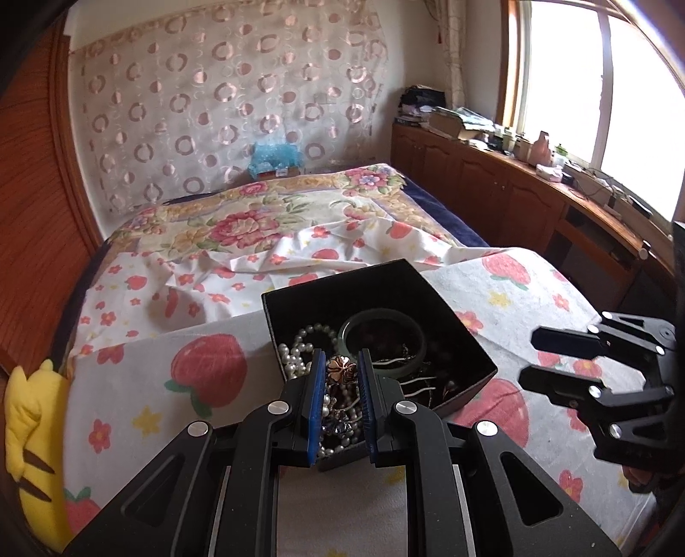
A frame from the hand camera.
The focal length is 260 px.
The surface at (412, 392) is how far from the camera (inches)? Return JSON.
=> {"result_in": 7.0}
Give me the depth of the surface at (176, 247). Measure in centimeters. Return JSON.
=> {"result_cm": 82.7}
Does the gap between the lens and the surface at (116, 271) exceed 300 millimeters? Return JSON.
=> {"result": true}
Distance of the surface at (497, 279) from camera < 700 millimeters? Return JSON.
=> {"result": true}
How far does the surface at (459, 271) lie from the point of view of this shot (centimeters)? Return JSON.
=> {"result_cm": 30.7}
